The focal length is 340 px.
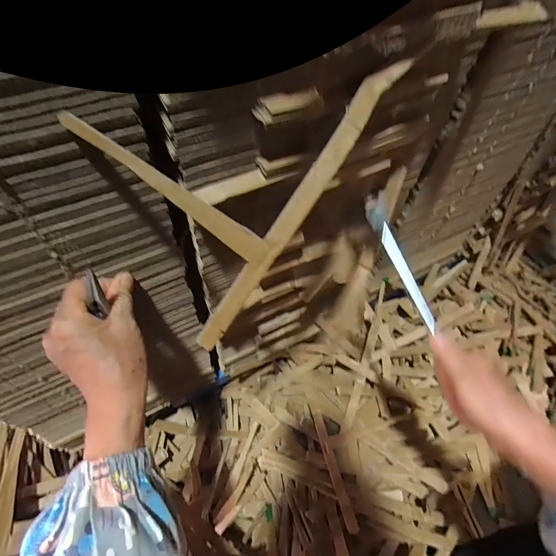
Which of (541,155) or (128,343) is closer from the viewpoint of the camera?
(128,343)

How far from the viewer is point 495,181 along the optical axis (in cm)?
59.7

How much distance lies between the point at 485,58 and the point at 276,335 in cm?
46.4

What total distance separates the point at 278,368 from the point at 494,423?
1.485 ft

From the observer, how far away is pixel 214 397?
690 millimetres

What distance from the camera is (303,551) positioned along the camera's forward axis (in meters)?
0.500

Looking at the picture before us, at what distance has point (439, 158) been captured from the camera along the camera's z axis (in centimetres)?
44.8

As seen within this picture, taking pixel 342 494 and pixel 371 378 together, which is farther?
pixel 371 378

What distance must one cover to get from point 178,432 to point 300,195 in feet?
1.972

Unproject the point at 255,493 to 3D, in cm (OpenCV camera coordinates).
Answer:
(-3.7, 35.2, 56.5)

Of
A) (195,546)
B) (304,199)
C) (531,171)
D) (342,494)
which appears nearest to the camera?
(304,199)

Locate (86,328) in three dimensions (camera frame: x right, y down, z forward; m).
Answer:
(-0.149, 0.040, 0.269)

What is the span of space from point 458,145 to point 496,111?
0.054 meters

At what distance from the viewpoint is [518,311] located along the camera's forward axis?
764 millimetres

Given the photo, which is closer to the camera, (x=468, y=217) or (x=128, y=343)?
(x=128, y=343)

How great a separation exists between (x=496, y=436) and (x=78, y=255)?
0.386m

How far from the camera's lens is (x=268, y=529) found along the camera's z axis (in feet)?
1.701

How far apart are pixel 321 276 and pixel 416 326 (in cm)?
36.6

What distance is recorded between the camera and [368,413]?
643 millimetres

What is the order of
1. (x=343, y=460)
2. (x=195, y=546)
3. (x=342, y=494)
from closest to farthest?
(x=195, y=546)
(x=342, y=494)
(x=343, y=460)

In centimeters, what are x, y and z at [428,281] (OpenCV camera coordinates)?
(33.4, 0.7, 76.7)

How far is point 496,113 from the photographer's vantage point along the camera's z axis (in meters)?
0.427

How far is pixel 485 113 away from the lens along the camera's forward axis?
16.39 inches
